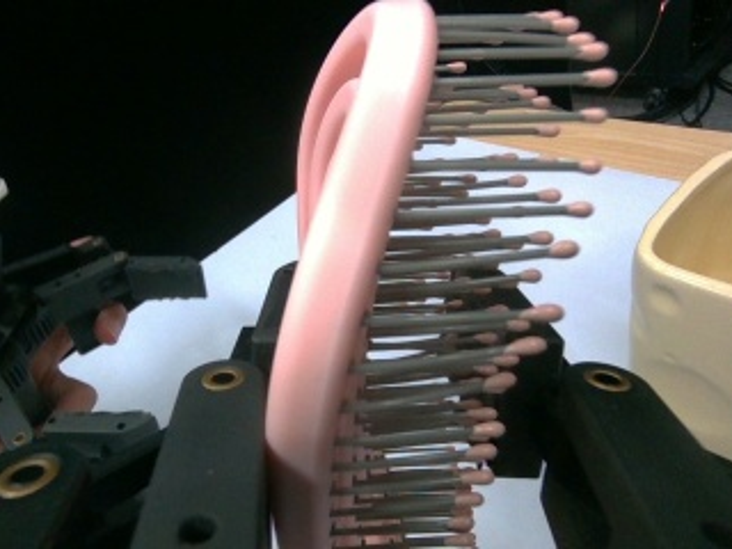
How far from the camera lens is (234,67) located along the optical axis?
1086 mm

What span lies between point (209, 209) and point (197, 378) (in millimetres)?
1158

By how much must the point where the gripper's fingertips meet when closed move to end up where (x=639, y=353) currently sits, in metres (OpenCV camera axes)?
(0.108, 0.025, 0.093)

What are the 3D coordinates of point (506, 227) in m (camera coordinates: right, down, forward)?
(0.105, -0.035, 0.379)

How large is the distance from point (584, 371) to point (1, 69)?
104.6 centimetres

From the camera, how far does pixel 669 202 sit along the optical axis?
0.637 feet

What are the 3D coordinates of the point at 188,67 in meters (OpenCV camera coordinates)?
(-0.374, -0.436, 1.020)

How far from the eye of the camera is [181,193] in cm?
110.3

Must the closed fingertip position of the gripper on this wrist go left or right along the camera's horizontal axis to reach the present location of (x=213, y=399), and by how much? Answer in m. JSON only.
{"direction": "left", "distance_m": 0.023}

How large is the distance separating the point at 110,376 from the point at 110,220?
2.381ft

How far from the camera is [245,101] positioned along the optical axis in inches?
44.64

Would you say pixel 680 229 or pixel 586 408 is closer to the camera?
pixel 586 408

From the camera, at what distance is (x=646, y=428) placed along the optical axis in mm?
64

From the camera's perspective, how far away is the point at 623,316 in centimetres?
29.3

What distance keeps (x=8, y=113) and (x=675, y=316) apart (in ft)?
3.378

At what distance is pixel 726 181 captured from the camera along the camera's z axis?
20.8cm

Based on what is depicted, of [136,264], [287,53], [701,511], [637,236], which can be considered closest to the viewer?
[701,511]

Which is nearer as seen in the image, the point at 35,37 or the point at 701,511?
the point at 701,511

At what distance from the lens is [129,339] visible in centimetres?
42.8

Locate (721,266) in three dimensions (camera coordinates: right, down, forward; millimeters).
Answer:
(160, -4, 233)

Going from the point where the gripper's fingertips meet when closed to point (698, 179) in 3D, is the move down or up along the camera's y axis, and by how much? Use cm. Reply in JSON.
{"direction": "up", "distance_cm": 4.3}

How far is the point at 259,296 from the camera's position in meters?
0.414

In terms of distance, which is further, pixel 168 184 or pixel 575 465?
pixel 168 184

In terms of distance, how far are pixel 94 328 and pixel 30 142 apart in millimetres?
819

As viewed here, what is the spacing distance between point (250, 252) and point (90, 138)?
68.2 centimetres

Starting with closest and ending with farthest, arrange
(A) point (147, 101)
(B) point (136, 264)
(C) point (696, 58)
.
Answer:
(B) point (136, 264)
(A) point (147, 101)
(C) point (696, 58)

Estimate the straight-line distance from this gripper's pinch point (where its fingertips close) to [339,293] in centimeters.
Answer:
5.8
